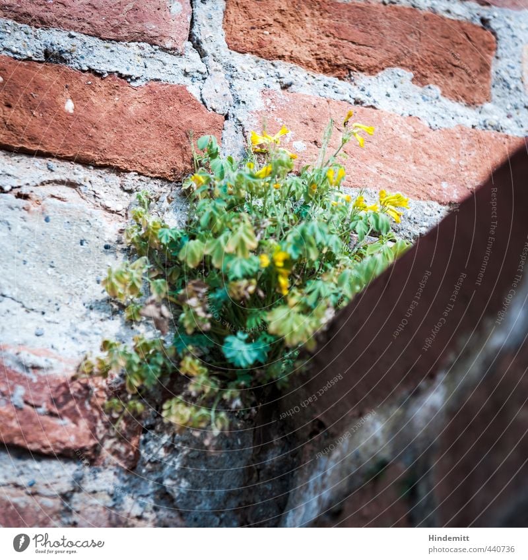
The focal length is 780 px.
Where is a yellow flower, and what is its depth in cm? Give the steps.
Pixel: (267, 137)
Edge pixels: (251, 140), (289, 131)
Span in pixels = √((289 − 251)² + (140 − 131)²) = 39 px
True span ≈ 3.3 cm
Distance = focal length × true span ÷ span in pixels = 780 × 3.3 ÷ 39 = 66.0 cm
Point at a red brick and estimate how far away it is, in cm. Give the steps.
Pixel: (391, 147)
Edge pixels: (254, 113), (490, 171)
Span in pixels = √((490 − 254)² + (171 − 113)²) = 243 px
True span ≈ 23.2 cm
Distance = focal length × true span ÷ span in pixels = 780 × 23.2 ÷ 243 = 74.5 cm
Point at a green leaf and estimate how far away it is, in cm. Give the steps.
Pixel: (244, 351)
Edge pixels: (222, 346), (266, 355)
Span in pixels = √((266 − 222)² + (355 − 346)²) = 45 px
True span ≈ 3.3 cm
Distance = focal length × true span ÷ span in pixels = 780 × 3.3 ÷ 45 = 57.2 cm
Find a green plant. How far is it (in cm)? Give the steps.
Pixel: (245, 274)
Edge pixels: (113, 409), (371, 129)
Span in pixels = √((371 − 113)² + (409 − 129)²) = 381 px
True span ≈ 29.9 cm
Distance = focal length × true span ÷ span in pixels = 780 × 29.9 ÷ 381 = 61.2 cm
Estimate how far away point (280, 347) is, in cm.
59.0
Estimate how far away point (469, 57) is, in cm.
78.6
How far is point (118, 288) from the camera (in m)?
0.61
